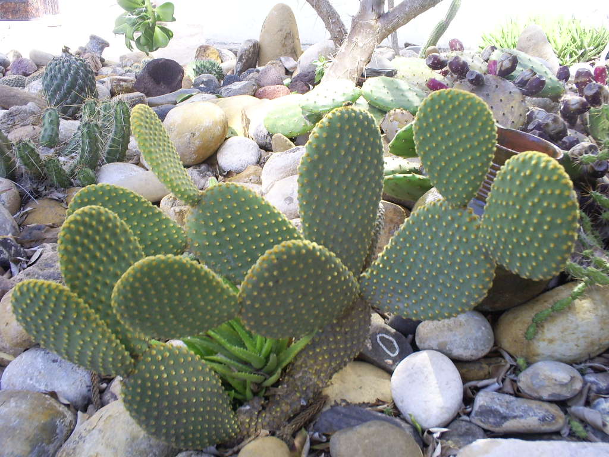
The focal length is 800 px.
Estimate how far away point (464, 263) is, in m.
0.614
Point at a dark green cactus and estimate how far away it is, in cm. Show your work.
Pixel: (68, 83)
Edges: (67, 52), (69, 117)
Size in pixels = sqrt((69 - 67)**2 + (117 - 52)**2) = 65 px
Real size ~ 12.7 cm
Depth = focal length * real size / size in pixels = 800 * 12.7 / 65 = 156.3 cm
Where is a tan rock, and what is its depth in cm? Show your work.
Pixel: (358, 384)
Edges: (323, 389), (390, 381)
Size in pixels = sqrt((390 - 323)**2 + (389 - 381)**2) = 67 px
Real size ~ 6.1 cm
Depth = focal length * real size / size in pixels = 800 * 6.1 / 67 = 72.8 cm
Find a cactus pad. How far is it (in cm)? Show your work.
Pixel: (348, 185)
Edges: (340, 260), (345, 106)
Size in pixels = sqrt((345 - 340)**2 + (260 - 106)**2) = 154 px
Real size ~ 12.3 cm
Depth = focal length * real size / size in pixels = 800 * 12.3 / 154 = 63.9 cm
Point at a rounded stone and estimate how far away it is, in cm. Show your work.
Pixel: (457, 336)
Edges: (415, 335), (493, 336)
Size in pixels = sqrt((493 - 415)**2 + (336 - 335)**2) = 78 px
Real size ~ 7.3 cm
Depth = focal length * real size / size in pixels = 800 * 7.3 / 78 = 74.9 cm
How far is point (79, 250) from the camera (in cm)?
58.6
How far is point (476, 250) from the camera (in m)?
0.609
